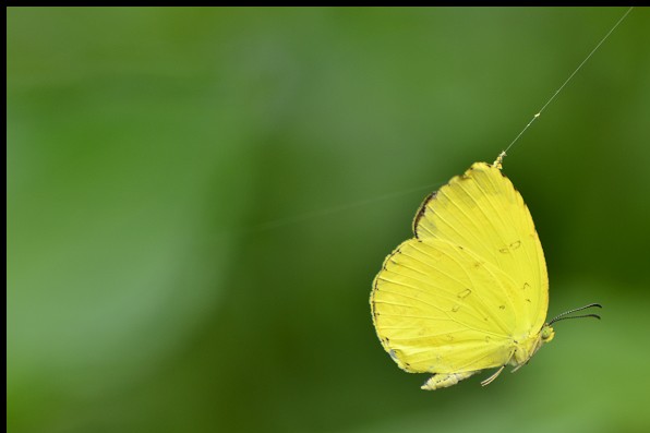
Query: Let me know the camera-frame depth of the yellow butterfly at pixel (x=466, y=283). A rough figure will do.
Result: Roughly 140 millimetres
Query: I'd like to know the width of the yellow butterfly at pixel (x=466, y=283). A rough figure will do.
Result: Roughly 25 millimetres
